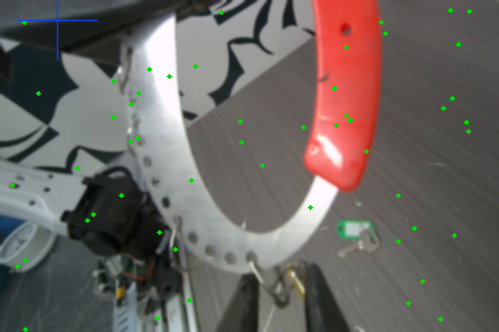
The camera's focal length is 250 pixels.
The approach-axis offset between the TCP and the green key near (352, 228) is 181 mm.
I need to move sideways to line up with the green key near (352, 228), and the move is 95 mm right.
